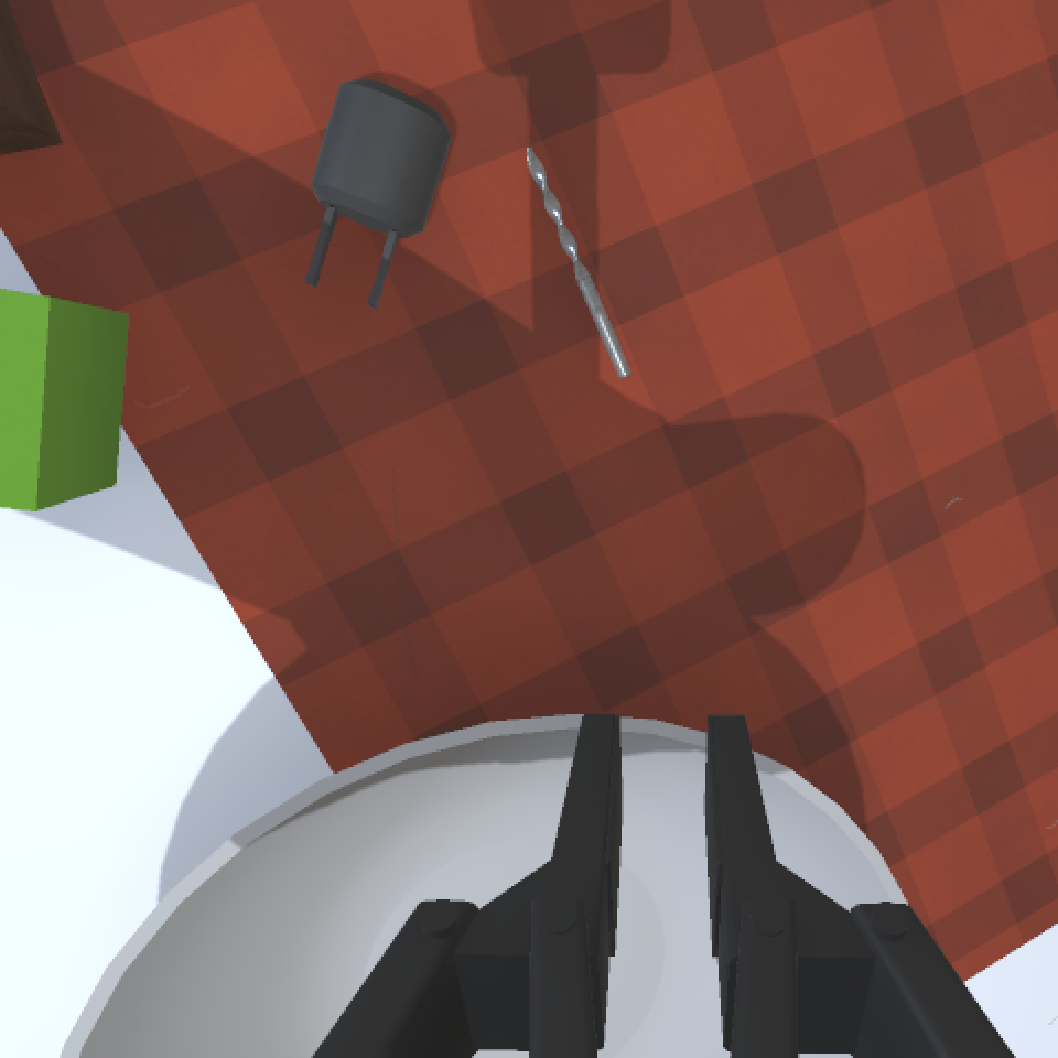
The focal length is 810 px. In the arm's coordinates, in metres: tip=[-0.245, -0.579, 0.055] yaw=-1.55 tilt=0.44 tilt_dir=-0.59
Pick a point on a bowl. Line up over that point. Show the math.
Bowl: at (452, 836)
Spot straight below the gripper: (590, 637)
Offset right in the image ≈ -0.037 m
Offset up in the image ≈ -0.048 m
Image right, in the arm's axes = (cos(yaw), sin(yaw)) = (cos(-1.55), sin(-1.55)) = (0.021, -1.000)
Image up, in the arm's axes = (-sin(yaw), cos(yaw)) = (1.000, 0.021)
Move = offset right × image right + offset up × image up = -0.037 × (0.021, -1.000) + (-0.048) × (1.000, 0.021) = (-0.049, 0.036) m
Goal = tip + move = (-0.245, -0.579) + (-0.049, 0.036) = (-0.294, -0.543) m
Distance to move = √((-0.049)² + 0.036²) = 0.061 m
Lined up to begin with (within 0.02 m)? 0.061 ≥ 0.02, so no
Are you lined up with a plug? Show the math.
Plug: at (378, 168)
Spot straight below the gripper: (590, 637)
Offset right in the image ≈ -0.046 m
Offset up in the image ≈ 0.107 m
Image right, in the arm's axes = (cos(yaw), sin(yaw)) = (cos(-1.55), sin(-1.55)) = (0.021, -1.000)
Image up, in the arm's axes = (-sin(yaw), cos(yaw)) = (1.000, 0.021)
Move = offset right × image right + offset up × image up = -0.046 × (0.021, -1.000) + 0.107 × (1.000, 0.021) = (0.106, 0.048) m
Goal = tip + move = (-0.245, -0.579) + (0.106, 0.048) = (-0.139, -0.531) m
Distance to move = √(0.106² + 0.048²) = 0.116 m
Lined up (within 0.02 m)? 0.116 ≥ 0.02, so no
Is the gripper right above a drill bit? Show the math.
Drill bit: at (580, 270)
Spot straight below the gripper: (590, 637)
Offset right in the image ≈ -0.002 m
Offset up in the image ≈ 0.091 m
Image right, in the arm's axes = (cos(yaw), sin(yaw)) = (cos(-1.55), sin(-1.55)) = (0.021, -1.000)
Image up, in the arm's axes = (-sin(yaw), cos(yaw)) = (1.000, 0.021)
Move = offset right × image right + offset up × image up = -0.002 × (0.021, -1.000) + 0.091 × (1.000, 0.021) = (0.091, 0.004) m
Goal = tip + move = (-0.245, -0.579) + (0.091, 0.004) = (-0.154, -0.575) m
Distance to move = √(0.091² + 0.004²) = 0.091 m
Lined up (within 0.02 m)? 0.091 ≥ 0.02, so no
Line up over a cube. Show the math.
Cube: at (31, 397)
Spot straight below the gripper: (590, 637)
Offset right in the image ≈ -0.103 m
Offset up in the image ≈ 0.062 m
Image right, in the arm's axes = (cos(yaw), sin(yaw)) = (cos(-1.55), sin(-1.55)) = (0.021, -1.000)
Image up, in the arm's axes = (-sin(yaw), cos(yaw)) = (1.000, 0.021)
Move = offset right × image right + offset up × image up = -0.103 × (0.021, -1.000) + 0.062 × (1.000, 0.021) = (0.060, 0.104) m
Goal = tip + move = (-0.245, -0.579) + (0.060, 0.104) = (-0.185, -0.475) m
Distance to move = √(0.060² + 0.104²) = 0.120 m
Lined up to begin with (within 0.02 m)? 0.120 ≥ 0.02, so no
